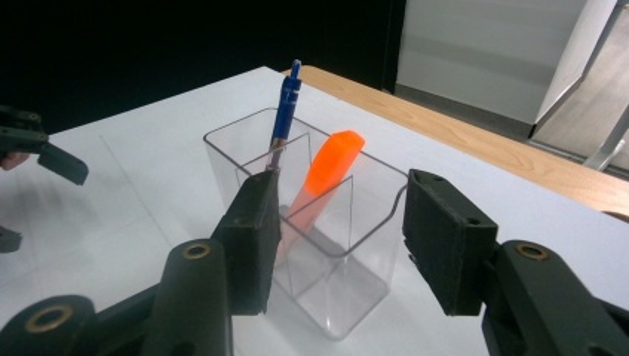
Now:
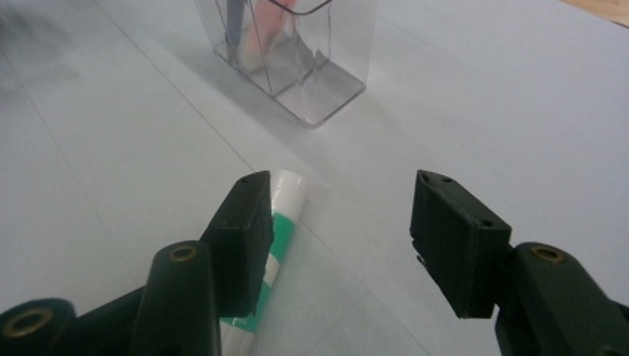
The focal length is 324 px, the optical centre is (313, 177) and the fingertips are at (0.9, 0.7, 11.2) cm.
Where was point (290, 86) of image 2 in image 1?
[311, 286]
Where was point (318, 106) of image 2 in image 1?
[342, 312]
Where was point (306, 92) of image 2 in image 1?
[330, 295]
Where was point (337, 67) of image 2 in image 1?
[361, 265]
